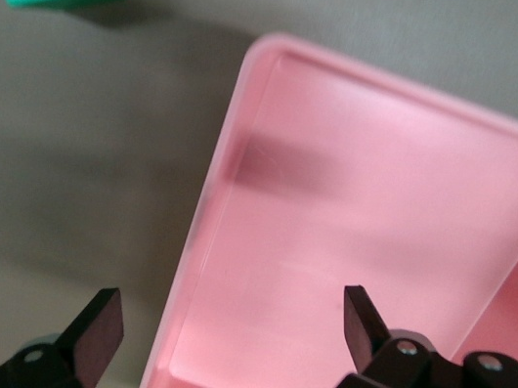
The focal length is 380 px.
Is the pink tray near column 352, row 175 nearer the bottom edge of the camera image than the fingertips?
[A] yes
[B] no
B
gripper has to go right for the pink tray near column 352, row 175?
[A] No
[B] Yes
B
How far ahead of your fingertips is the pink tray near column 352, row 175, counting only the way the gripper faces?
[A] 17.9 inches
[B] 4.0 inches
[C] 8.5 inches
B
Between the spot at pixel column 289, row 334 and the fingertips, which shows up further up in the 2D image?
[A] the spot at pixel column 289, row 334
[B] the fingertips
B
